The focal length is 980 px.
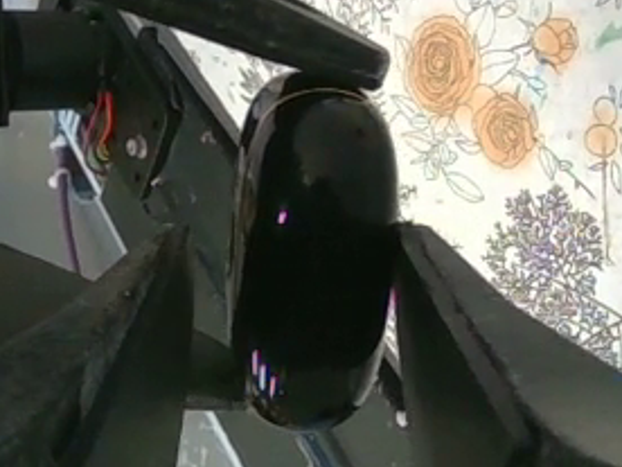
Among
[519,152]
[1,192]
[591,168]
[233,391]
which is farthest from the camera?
[1,192]

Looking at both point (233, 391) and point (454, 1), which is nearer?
point (233, 391)

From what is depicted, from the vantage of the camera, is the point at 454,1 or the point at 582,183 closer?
the point at 582,183

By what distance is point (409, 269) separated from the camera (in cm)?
12.9

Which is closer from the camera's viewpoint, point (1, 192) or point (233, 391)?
point (233, 391)

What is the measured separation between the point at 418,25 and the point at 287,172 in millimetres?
269

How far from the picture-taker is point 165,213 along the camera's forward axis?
0.565 m

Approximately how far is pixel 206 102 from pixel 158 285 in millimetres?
431

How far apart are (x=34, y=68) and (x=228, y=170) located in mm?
146

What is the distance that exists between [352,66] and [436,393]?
0.059m

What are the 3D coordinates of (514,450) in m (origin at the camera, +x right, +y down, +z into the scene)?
(0.014, 0.015, 0.070)

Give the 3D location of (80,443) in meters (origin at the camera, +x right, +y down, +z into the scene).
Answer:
(-0.019, 0.017, 0.080)

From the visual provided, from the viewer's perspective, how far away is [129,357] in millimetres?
97

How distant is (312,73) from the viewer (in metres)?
0.147

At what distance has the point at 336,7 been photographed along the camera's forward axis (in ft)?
1.407

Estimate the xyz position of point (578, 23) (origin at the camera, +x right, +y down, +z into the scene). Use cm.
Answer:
(9.1, -7.2, 32.8)

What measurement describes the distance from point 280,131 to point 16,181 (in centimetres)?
66.7

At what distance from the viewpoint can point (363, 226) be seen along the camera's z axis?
135 millimetres

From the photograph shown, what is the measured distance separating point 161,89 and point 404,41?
0.195 metres

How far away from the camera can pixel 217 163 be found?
0.520 m

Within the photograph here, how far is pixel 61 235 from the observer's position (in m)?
0.700

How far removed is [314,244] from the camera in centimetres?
13.5

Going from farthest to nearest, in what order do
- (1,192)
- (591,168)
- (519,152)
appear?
(1,192) → (519,152) → (591,168)
